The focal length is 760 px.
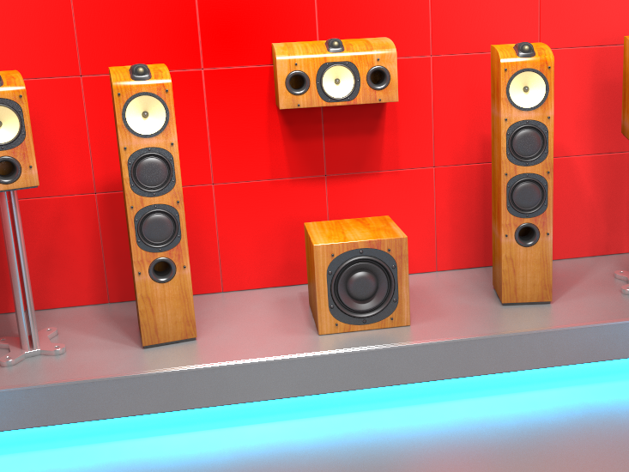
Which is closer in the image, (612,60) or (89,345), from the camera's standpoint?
(89,345)

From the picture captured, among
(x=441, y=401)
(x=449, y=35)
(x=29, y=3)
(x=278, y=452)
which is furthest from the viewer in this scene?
(x=449, y=35)

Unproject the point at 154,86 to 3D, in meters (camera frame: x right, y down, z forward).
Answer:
(-0.56, -0.53, 2.69)

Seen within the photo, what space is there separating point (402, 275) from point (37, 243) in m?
1.59

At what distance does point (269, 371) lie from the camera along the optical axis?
2749 millimetres

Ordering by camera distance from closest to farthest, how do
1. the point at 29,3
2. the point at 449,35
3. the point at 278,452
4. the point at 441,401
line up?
the point at 278,452 < the point at 441,401 < the point at 29,3 < the point at 449,35

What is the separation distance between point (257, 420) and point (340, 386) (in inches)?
13.0

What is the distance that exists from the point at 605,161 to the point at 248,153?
65.9 inches

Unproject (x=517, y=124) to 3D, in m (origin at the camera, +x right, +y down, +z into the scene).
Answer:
(0.78, -0.43, 2.90)

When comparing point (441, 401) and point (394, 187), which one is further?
point (394, 187)

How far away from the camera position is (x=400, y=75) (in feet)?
10.9

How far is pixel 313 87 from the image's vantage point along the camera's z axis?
3.06 m

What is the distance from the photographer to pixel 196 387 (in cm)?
273

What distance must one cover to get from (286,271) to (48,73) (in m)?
1.32

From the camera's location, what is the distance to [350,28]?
324 centimetres

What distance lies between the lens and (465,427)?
2687 mm

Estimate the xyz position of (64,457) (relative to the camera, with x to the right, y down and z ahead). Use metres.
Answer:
(-0.85, 0.76, 2.68)

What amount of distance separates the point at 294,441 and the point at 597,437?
103cm

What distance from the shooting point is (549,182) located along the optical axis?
9.68ft

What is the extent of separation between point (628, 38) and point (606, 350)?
49.1 inches

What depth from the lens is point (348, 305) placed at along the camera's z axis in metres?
2.91

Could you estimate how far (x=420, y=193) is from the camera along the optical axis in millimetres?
3468

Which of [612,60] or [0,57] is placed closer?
[0,57]
